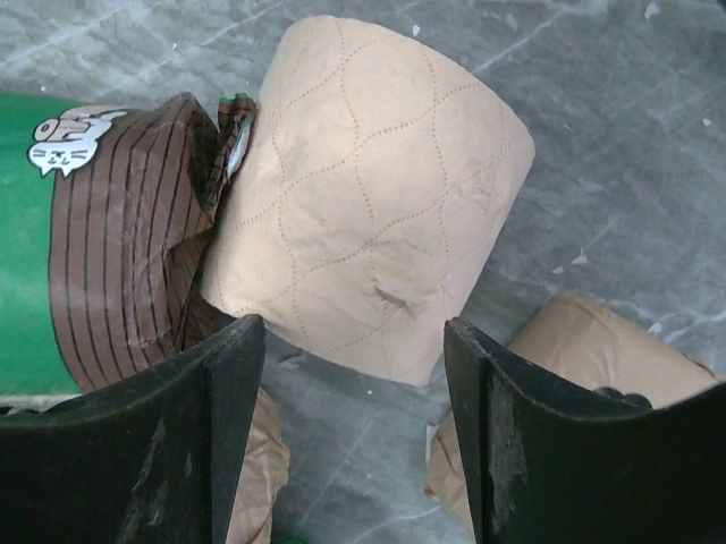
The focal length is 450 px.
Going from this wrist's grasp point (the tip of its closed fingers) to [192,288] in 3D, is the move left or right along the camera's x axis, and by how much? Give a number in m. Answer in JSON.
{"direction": "left", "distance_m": 0.056}

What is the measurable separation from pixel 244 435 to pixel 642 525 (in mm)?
98

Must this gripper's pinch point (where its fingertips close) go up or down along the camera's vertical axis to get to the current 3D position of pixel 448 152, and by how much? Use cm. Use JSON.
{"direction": "up", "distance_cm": 5.5}

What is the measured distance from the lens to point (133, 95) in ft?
0.71

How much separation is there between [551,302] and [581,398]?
0.585 feet

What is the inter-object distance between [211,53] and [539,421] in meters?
0.22

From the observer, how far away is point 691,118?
27.0 cm

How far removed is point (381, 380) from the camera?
0.871 ft

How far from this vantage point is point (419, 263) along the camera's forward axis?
0.502 ft

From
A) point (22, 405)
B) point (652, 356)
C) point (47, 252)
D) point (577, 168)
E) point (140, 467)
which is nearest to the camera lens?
point (140, 467)

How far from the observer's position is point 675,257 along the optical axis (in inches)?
11.28

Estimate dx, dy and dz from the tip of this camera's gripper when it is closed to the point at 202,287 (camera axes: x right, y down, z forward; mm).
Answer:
(-55, -10, 4)

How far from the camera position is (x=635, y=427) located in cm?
4.8

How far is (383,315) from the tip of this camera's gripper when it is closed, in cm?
0.8

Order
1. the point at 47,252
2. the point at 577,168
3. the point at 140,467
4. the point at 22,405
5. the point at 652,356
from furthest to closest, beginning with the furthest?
the point at 577,168, the point at 652,356, the point at 22,405, the point at 47,252, the point at 140,467

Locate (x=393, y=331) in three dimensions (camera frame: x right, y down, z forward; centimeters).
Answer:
(0.7, 2.2, 15.5)

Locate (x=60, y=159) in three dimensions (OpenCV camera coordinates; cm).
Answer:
(-9.1, -3.2, 12.8)

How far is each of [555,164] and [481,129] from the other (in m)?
0.13

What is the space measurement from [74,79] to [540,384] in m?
0.24

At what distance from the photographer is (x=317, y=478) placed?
27.0 cm

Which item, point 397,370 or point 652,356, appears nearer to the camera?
point 397,370

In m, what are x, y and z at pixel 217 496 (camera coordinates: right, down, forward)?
(-0.035, 0.051, 0.099)

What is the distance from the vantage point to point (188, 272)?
138mm

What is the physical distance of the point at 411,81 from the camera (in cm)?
14.0

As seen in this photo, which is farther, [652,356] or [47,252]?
[652,356]

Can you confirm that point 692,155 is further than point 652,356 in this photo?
Yes

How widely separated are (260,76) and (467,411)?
0.19 meters
